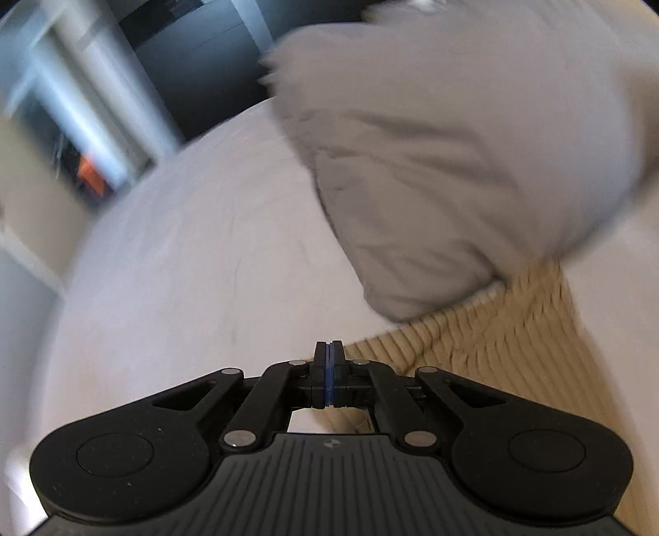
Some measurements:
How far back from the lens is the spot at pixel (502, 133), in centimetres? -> The camera is 27.2cm from the spot at pixel (502, 133).
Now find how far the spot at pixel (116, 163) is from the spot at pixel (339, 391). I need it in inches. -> They're about 134.1in apart.
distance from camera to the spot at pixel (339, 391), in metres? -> Roughly 0.100m.
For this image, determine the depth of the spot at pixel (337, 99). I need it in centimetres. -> 41.7cm from the camera.
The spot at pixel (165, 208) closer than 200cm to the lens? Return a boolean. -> True
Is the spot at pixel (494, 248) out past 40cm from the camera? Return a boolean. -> False
